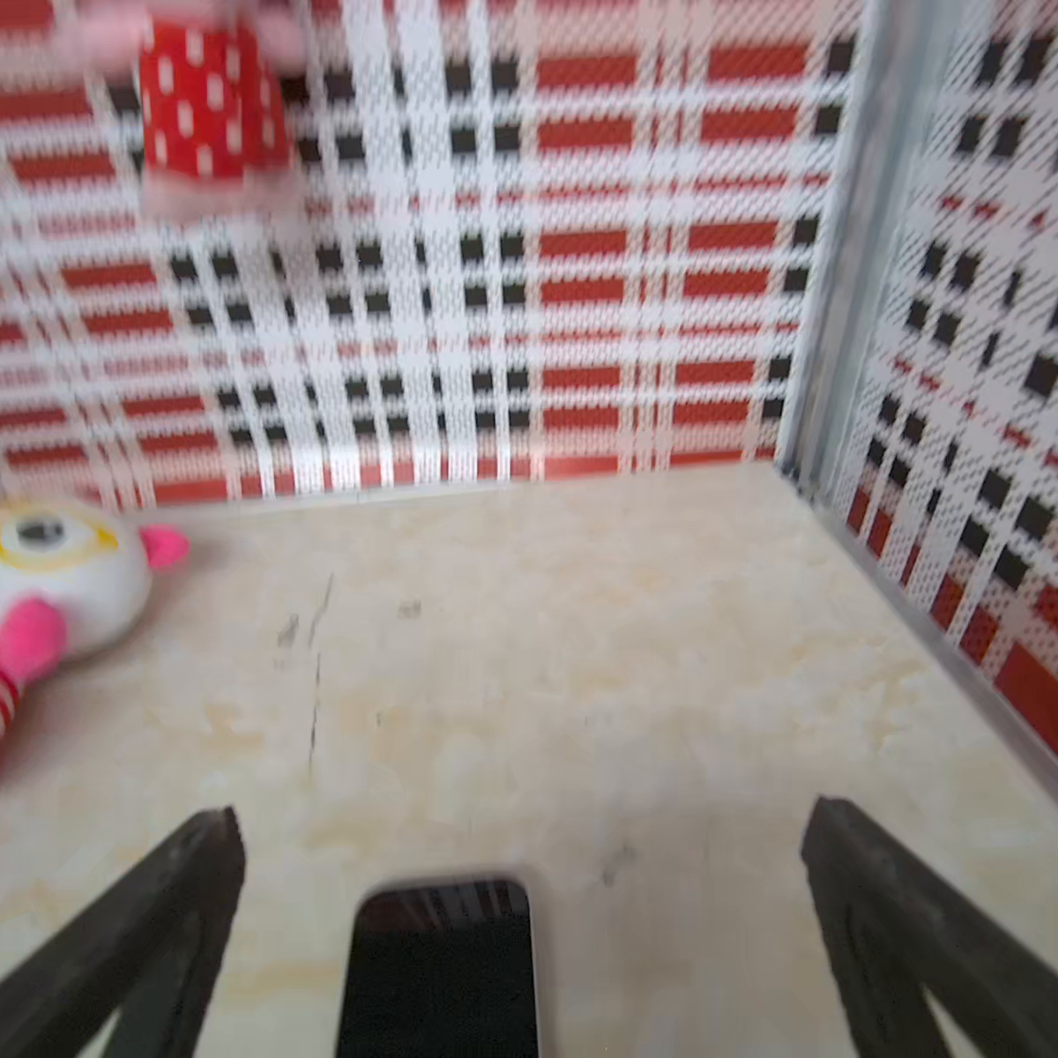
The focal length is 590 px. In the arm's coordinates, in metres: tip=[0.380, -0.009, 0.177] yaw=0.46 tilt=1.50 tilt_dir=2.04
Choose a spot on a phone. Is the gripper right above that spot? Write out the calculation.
Phone: pixel (442, 994)
Going straight down, the gripper lands: below the image
Gap right in the image ≈ -0.038 m
Gap up in the image ≈ 0.048 m
Image right, in the arm's axes = (cos(yaw), sin(yaw)) = (cos(0.46), sin(0.46)) = (0.896, 0.444)
Image up, in the arm's axes = (-sin(yaw), cos(yaw)) = (-0.444, 0.896)
Move = gap right · image right + gap up · image up = -0.038 · (0.896, 0.444) + 0.048 · (-0.444, 0.896) = (-0.055, 0.026) m
Target = tip + move = (0.380, -0.009) + (-0.055, 0.026) = (0.325, 0.017) m
Length of the move = √((-0.055)² + 0.026²) = 0.061 m
Lined up (within 0.02 m)? 0.061 ≥ 0.02, so no
